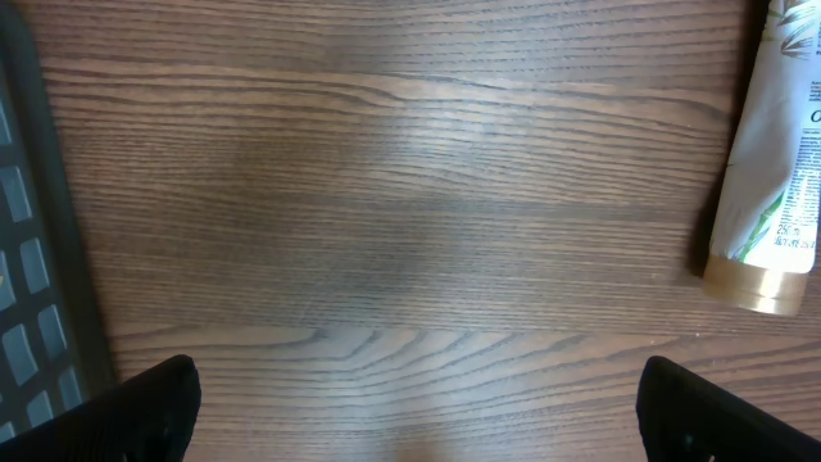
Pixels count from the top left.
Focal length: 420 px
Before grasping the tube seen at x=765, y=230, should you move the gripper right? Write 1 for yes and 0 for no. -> 1
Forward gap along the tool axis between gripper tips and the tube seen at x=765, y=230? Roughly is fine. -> 14 cm
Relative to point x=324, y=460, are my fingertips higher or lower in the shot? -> higher
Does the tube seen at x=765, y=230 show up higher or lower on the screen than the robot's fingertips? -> higher
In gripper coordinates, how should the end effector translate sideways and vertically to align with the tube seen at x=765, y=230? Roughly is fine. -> right by 20 cm, down by 3 cm
